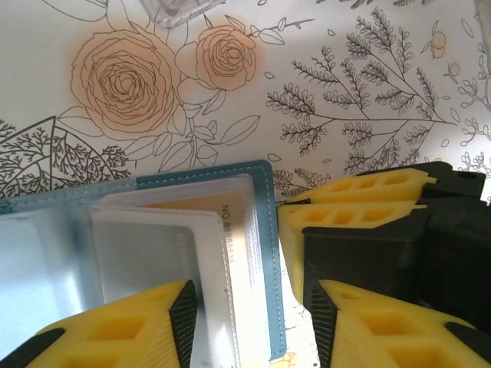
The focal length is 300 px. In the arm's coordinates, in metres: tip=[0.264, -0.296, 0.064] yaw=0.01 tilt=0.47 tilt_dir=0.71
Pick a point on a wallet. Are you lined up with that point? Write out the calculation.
Wallet: pixel (84, 248)
Where the gripper would land: (225, 256)
Offset right in the picture ≈ -0.054 m
Offset up in the picture ≈ 0.007 m
Picture right, in the arm's axes = (cos(yaw), sin(yaw)) = (cos(0.01), sin(0.01)) = (1.000, 0.010)
Picture up, in the arm's axes = (-sin(yaw), cos(yaw)) = (-0.010, 1.000)
Move = offset right × picture right + offset up × picture up = -0.054 × (1.000, 0.010) + 0.007 × (-0.010, 1.000) = (-0.054, 0.006) m
Goal = tip + move = (0.264, -0.296) + (-0.054, 0.006) = (0.210, -0.290) m
Distance to move = √((-0.054)² + 0.006²) = 0.054 m
Lined up (within 0.02 m)? 0.054 ≥ 0.02, so no
